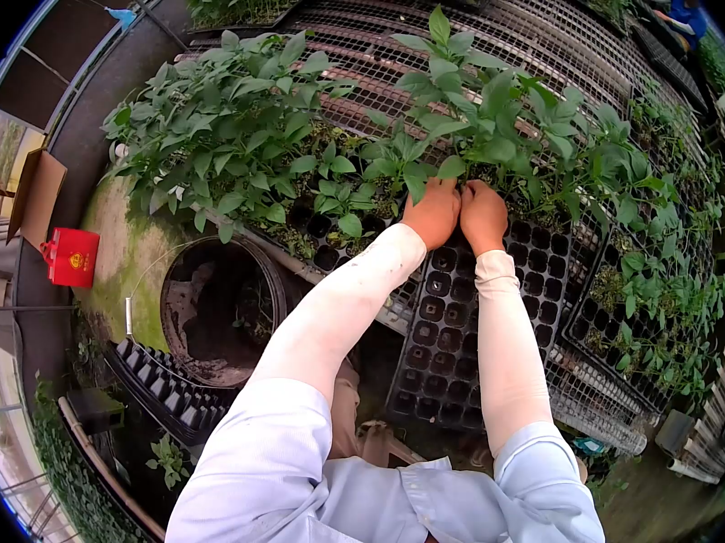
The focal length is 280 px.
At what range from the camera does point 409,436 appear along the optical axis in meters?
0.752

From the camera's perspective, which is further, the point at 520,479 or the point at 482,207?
the point at 482,207

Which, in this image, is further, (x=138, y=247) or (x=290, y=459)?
(x=138, y=247)

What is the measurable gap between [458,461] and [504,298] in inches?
28.10

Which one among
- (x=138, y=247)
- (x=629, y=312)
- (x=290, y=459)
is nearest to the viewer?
(x=290, y=459)

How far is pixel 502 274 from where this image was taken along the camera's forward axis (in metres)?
0.334

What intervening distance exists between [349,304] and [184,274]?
484mm

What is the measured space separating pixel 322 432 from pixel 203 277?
57.2cm

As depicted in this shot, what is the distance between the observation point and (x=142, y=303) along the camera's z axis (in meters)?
0.932

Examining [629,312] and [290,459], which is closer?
[290,459]

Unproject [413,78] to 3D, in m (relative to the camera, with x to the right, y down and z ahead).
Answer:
(0.062, -0.245, 0.288)

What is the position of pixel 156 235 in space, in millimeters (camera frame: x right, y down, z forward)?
(-890, -158, 956)

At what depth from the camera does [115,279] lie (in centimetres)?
101.7

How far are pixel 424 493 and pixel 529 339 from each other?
0.230 m

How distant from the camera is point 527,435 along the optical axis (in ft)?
0.690

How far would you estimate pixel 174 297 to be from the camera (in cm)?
54.8

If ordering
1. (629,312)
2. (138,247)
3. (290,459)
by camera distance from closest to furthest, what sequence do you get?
1. (290,459)
2. (629,312)
3. (138,247)

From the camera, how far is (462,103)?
25.1 cm

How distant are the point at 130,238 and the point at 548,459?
1.611m

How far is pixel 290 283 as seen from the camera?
0.511m

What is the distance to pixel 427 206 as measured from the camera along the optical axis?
0.390 metres

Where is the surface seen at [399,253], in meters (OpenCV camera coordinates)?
(0.044, -0.021, 0.334)

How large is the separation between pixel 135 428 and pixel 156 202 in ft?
4.108
